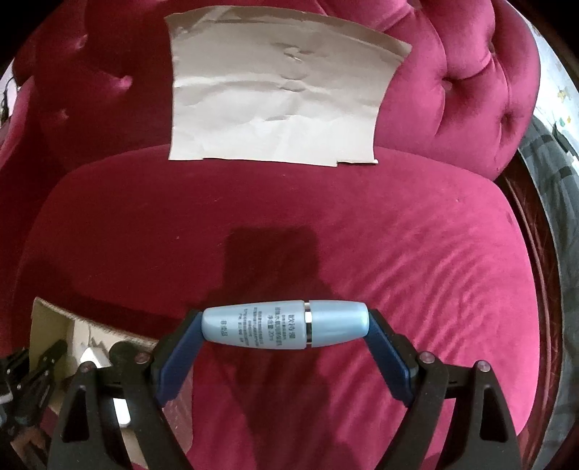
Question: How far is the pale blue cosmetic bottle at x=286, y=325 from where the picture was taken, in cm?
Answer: About 10 cm.

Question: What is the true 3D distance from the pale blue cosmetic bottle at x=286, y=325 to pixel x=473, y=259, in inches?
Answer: About 12 in.

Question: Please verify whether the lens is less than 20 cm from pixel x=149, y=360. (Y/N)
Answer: Y.

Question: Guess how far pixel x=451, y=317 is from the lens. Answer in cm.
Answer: About 21 cm.

